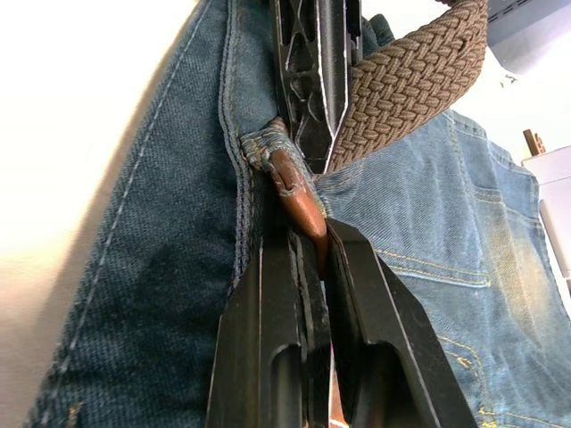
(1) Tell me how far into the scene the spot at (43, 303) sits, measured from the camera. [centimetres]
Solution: Estimated at 7.7 cm.
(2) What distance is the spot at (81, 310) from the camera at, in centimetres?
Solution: Around 7.5 cm.
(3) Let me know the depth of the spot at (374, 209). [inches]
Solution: Close to 7.1 in.
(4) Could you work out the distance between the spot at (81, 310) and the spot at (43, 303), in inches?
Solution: 0.4 in or so.
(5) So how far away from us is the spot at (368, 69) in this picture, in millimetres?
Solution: Looks like 127 mm.
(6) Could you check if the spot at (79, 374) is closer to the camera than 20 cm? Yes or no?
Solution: Yes.
